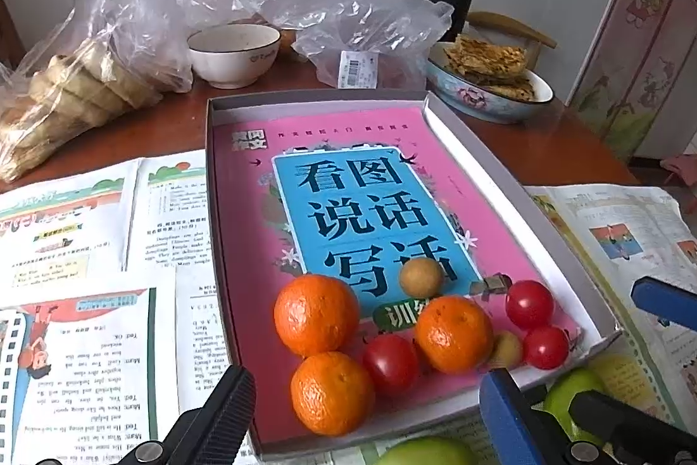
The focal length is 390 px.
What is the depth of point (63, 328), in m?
0.19
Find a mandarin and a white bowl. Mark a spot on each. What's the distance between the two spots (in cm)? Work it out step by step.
Mandarin: pixel (454, 336), depth ≈ 19.0 cm
White bowl: pixel (229, 56), depth ≈ 34.9 cm
Difference in the image plane ≈ 32.2 cm
Depth difference = 34.9 − 19.0 = 15.9 cm
Total distance = √(difference in the image plane² + depth difference²) = √(32.2² + 15.9²) = 35.9 cm
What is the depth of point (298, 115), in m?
0.35
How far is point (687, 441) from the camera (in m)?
0.09
